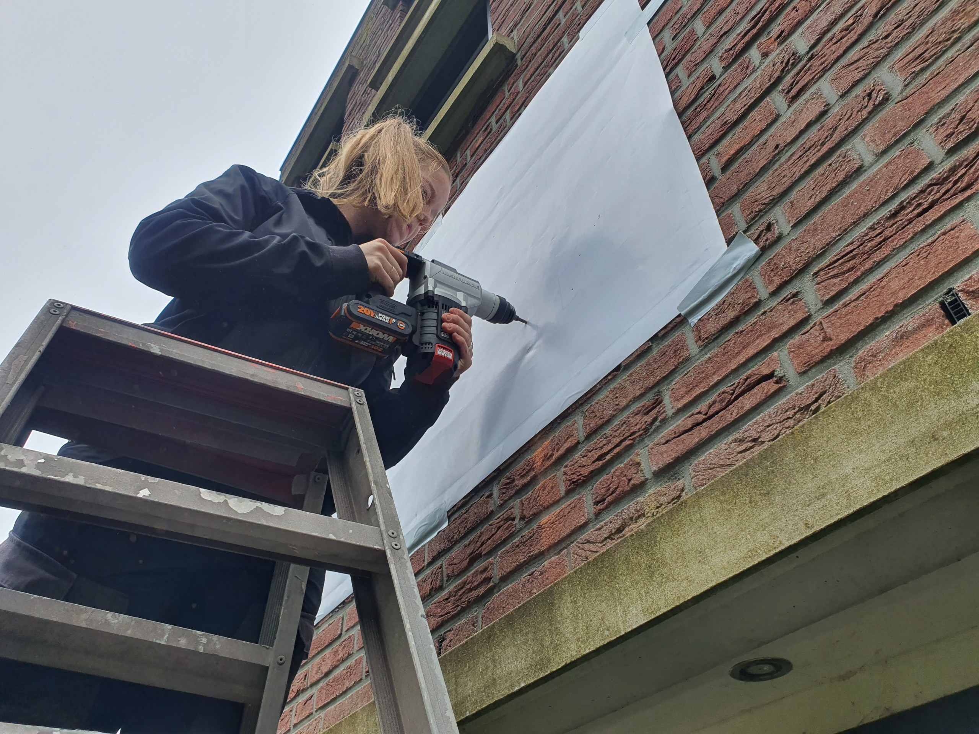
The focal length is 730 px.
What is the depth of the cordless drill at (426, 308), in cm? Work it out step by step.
Opposite edges: (328, 331), (525, 321)
True span: about 31.4 cm
Span in pixels = sqrt((525 - 328)^2 + (331 - 321)^2) = 197 px
Distance from the camera = focal length * true span / span in pixels = 730 * 31.4 / 197 = 116.4 cm
